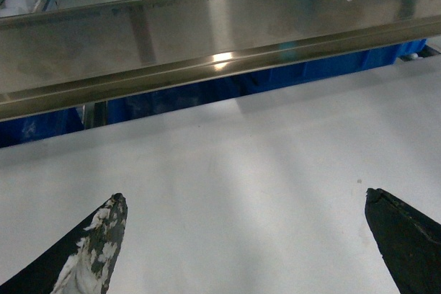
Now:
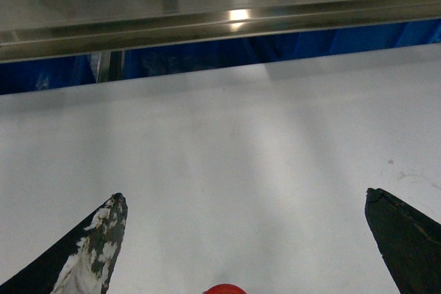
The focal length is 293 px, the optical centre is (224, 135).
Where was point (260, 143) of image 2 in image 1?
[236, 175]
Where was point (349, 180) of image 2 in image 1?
[322, 203]
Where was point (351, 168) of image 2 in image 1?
[323, 192]
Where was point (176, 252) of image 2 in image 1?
[162, 290]
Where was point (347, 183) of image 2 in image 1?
[320, 206]
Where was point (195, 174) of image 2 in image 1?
[176, 211]
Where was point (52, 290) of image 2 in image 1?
on the gripper
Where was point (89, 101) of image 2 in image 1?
[71, 148]
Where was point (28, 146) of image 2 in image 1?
[13, 199]
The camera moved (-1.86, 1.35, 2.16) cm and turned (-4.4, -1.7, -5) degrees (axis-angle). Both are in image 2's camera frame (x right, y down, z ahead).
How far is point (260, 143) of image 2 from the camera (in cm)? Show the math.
Same point in image 1: (236, 175)
Lens distortion: small
Corrected for the turn = (236, 175) rotated by (4.4, 1.7, 5) degrees = (242, 154)
Shift in x = 242 − 260 = -18 px
Pixels from centre = 242 − 224 = 18 px
Depth = (focal length × move right − pixels from centre × move ahead) / shift = (293 × (-1.86) − 18 × 2.16) / (-18) = (-544.98 − 38.88) / (-18) = -583.86 / (-18) = 32.4 cm
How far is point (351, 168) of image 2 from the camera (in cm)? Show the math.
Same point in image 1: (323, 192)
Lens distortion: small
Corrected for the turn = (323, 192) rotated by (4.4, 1.7, 5) degrees = (327, 178)
Shift in x = 327 − 351 = -24 px
Pixels from centre = 327 − 224 = 103 px
Depth = (focal length × move right − pixels from centre × move ahead) / shift = (293 × (-1.86) − 103 × 2.16) / (-24) = (-544.98 − 222.48) / (-24) = -767.46 / (-24) = 32.0 cm
